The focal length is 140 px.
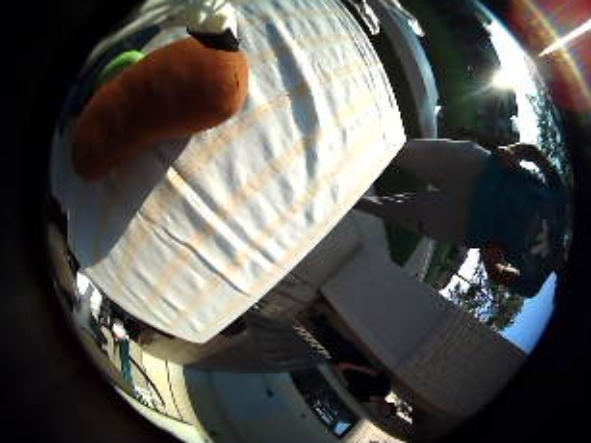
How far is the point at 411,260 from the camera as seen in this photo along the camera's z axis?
9.992 ft

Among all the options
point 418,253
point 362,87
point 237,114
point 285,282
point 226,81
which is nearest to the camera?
point 226,81

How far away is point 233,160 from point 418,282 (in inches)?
66.15

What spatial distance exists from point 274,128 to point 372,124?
194 mm

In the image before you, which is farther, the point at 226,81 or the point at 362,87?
the point at 362,87

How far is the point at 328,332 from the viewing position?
1.487 metres

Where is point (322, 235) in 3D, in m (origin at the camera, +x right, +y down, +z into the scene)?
(0.048, 0.027, 0.261)

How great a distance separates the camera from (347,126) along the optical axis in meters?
0.191

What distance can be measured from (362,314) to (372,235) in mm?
961

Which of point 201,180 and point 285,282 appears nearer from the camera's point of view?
point 201,180

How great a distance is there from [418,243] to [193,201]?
428.9 centimetres

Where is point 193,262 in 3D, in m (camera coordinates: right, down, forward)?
(-0.141, 0.061, 0.176)

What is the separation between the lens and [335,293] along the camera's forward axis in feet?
5.080

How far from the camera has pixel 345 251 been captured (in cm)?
159.3

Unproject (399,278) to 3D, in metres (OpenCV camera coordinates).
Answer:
(1.030, 0.610, 1.216)

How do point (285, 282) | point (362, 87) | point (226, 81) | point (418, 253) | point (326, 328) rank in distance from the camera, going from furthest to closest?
point (418, 253), point (326, 328), point (285, 282), point (362, 87), point (226, 81)

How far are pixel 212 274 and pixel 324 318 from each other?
1881mm

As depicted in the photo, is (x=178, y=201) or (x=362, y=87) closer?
(x=178, y=201)

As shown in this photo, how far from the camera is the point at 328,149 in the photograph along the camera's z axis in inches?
7.68

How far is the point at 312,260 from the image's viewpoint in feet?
4.627

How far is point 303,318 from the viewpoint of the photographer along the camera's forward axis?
5.734 feet

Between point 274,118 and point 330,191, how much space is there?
139 millimetres

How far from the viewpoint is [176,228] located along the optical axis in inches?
5.89
